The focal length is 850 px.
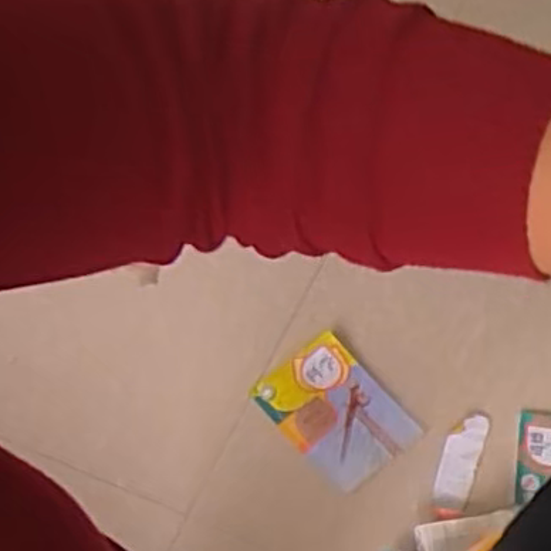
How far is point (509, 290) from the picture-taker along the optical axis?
5.057 feet

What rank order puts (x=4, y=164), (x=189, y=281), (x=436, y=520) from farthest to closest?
(x=189, y=281), (x=436, y=520), (x=4, y=164)

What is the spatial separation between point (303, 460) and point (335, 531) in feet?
0.47

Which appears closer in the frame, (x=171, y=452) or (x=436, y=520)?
(x=436, y=520)

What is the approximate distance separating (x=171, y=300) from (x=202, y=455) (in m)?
0.33

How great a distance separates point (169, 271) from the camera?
1737 millimetres

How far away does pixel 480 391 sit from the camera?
1516 mm

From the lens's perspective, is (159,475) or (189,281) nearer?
(159,475)

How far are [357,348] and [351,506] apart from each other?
1.016ft

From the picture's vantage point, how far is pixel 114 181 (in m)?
0.30

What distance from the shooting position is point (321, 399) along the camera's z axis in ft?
5.03

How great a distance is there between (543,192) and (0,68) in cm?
17.1

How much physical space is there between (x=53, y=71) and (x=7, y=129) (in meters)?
0.02

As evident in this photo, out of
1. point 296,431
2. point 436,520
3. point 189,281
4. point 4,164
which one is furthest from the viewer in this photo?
point 189,281

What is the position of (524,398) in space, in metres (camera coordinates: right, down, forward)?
(0.450, 0.220, 1.501)

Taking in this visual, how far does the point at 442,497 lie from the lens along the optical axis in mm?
1418

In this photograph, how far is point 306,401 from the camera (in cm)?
153.3

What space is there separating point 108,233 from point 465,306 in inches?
51.59

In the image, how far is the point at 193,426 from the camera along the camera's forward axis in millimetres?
1564

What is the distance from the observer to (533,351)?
1516 mm

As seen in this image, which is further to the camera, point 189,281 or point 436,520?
point 189,281

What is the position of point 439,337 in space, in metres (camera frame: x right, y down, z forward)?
(0.302, 0.114, 1.556)

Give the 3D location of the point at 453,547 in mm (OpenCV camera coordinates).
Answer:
(287, 437, 1314)
